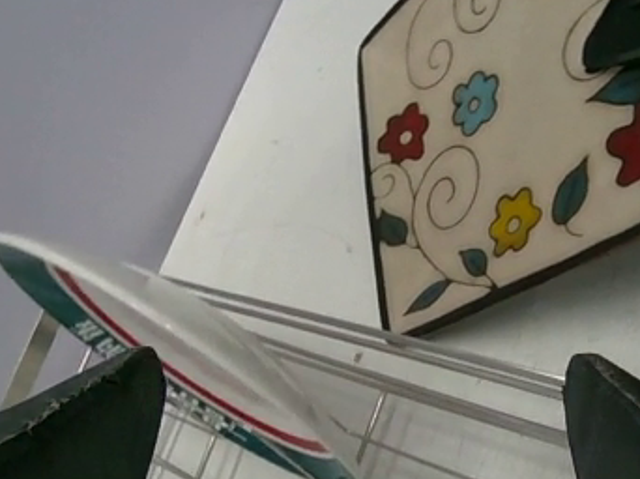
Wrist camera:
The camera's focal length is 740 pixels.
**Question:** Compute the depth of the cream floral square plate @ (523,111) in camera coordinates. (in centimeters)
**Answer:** about 36.4 cm

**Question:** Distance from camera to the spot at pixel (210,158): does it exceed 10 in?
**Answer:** yes

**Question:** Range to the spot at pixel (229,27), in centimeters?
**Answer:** about 60.9 cm

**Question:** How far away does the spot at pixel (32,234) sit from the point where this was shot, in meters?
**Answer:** about 0.520 m

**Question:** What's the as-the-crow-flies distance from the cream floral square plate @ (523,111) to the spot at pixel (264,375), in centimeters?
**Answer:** about 18.9 cm

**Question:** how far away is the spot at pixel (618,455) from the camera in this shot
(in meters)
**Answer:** about 0.109 m

